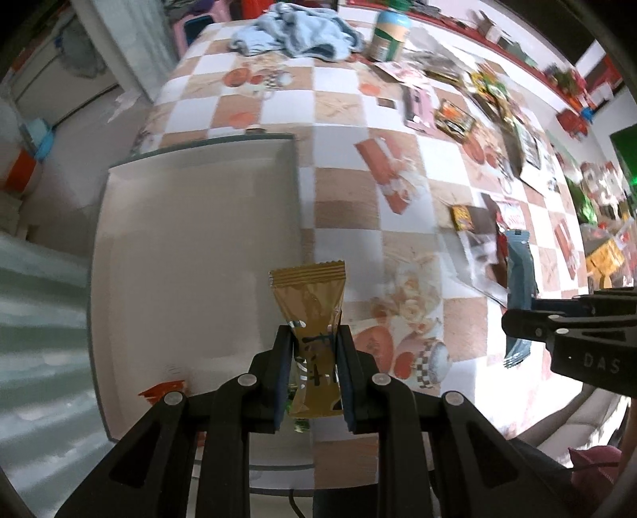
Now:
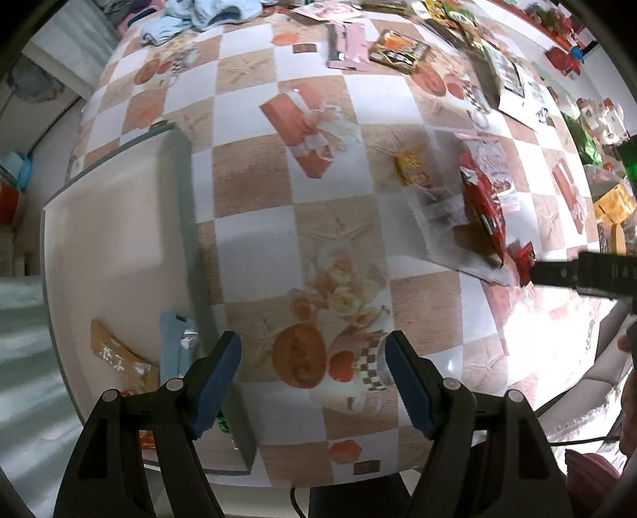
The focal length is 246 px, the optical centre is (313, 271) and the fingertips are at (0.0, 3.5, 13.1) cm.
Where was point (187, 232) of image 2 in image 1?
[298, 234]
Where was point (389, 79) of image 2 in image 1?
[448, 146]
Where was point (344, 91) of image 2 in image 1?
[417, 149]
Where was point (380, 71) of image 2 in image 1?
[442, 137]
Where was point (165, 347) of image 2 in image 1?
[254, 337]
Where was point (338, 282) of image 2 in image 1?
[408, 296]
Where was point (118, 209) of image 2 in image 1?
[223, 196]
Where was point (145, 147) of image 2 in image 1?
[259, 146]
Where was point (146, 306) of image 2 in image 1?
[232, 296]
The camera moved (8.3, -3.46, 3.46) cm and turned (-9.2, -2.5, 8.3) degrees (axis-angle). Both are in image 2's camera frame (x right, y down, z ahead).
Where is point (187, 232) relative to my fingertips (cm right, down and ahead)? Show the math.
Same point in image 1: (298, 234)
Lens distortion: too large to triangulate
Estimated depth ~ 16.5 cm
Right of the camera ~ -9.4 cm
Down from the camera ~ -2.9 cm
Offset = (right, down, depth) - fingertips = (-9.4, -2.9, 16.5) - (0.0, 3.5, 13.1) = (-9.4, -6.4, 3.4) cm
If I closed now, would that point be between the fingertips? no
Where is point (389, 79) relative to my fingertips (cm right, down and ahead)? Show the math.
Same point in image 1: (448, 146)
Lens distortion: too large to triangulate
Estimated depth ~ 18.6 cm
Right of the camera ~ 7.9 cm
Down from the camera ~ -19.7 cm
Offset = (right, down, depth) - fingertips = (7.9, -19.7, 18.6) - (0.0, 3.5, 13.1) = (7.9, -23.2, 5.5) cm
If I closed now, would that point be between the fingertips? no
